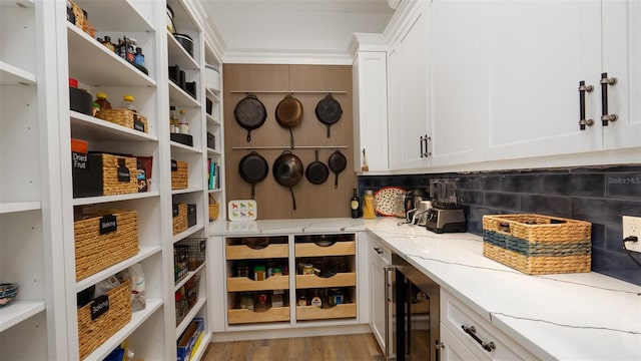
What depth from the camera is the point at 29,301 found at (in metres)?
0.81

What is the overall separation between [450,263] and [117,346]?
1433 mm

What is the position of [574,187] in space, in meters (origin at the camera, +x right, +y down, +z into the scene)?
(1.05, 0.03, 1.21)

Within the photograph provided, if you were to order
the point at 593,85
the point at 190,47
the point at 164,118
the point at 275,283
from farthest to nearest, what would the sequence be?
the point at 275,283, the point at 190,47, the point at 164,118, the point at 593,85

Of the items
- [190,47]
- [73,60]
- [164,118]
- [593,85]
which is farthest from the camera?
[190,47]

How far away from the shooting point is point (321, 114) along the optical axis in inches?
110

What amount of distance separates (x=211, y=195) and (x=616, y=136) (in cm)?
250

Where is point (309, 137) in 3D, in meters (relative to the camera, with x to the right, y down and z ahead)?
(-0.10, -0.41, 2.81)

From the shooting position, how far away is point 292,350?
2.18 m

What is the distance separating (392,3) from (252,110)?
4.74 feet

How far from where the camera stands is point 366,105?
2.54m

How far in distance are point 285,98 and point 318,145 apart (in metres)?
0.54

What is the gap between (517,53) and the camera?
3.50 ft

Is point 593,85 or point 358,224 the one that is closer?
point 593,85

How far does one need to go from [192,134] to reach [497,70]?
6.01 ft

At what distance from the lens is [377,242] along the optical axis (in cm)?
210

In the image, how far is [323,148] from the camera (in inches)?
111

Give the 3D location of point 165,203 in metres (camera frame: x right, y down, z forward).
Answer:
(-0.77, 0.11, 1.45)

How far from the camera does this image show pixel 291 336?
92.2 inches

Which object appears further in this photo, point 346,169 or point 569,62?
point 346,169

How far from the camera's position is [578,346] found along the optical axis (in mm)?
644

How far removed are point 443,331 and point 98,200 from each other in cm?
136
